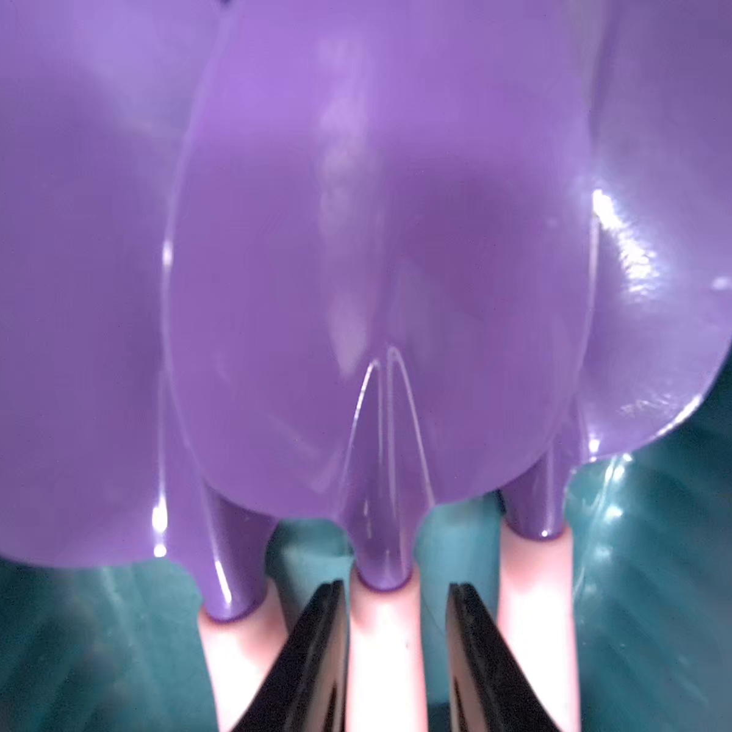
Compared with the fingertips, the outermost pink handle at column 537, row 621 sits off to the side by 3.1 cm to the right.
The z-distance from the camera to the outermost pink handle at column 537, row 621 is 9.9 cm.
The vertical component of the outermost pink handle at column 537, row 621's offset from the gripper axis, in the wrist image, is 0.7 cm down.
